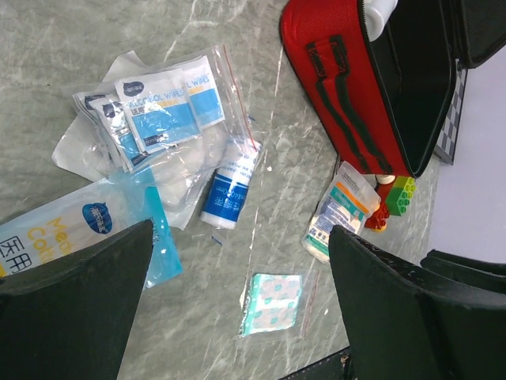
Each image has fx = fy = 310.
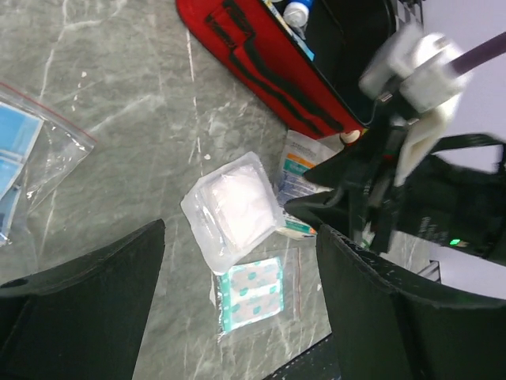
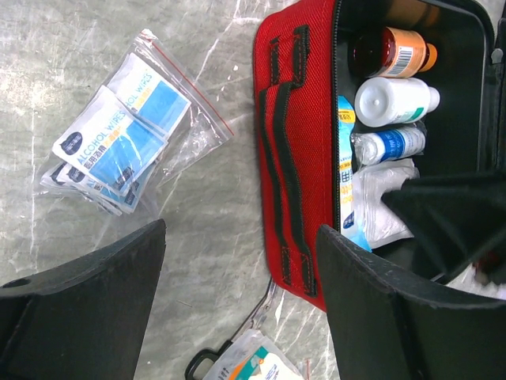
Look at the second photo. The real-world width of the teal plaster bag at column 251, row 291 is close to 8.3 centimetres.
